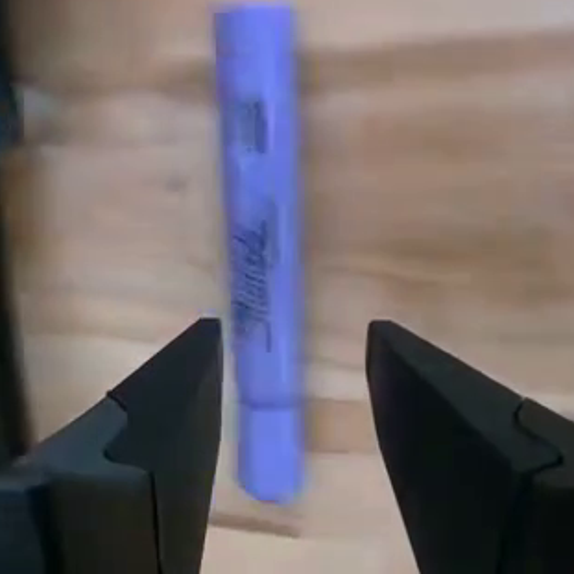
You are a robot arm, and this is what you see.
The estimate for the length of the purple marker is 11.8cm.
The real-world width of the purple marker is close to 1.7cm.
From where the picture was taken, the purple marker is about 13.8cm away.
